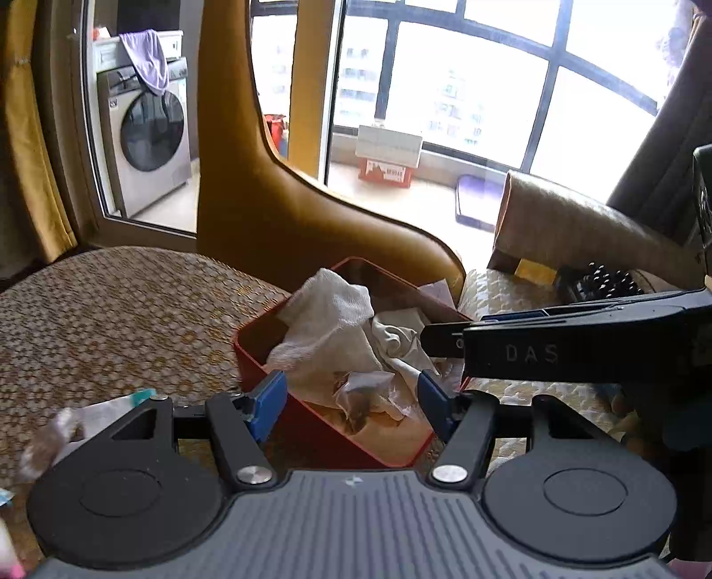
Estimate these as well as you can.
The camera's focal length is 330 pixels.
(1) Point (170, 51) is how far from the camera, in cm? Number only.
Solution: 124.9
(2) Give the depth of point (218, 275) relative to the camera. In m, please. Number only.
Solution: 0.424
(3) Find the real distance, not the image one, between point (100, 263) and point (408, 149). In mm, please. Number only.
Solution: 1868
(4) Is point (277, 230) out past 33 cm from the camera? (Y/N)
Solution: Y
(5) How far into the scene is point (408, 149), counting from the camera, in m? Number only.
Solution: 1.902
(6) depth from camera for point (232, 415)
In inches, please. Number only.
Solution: 3.3
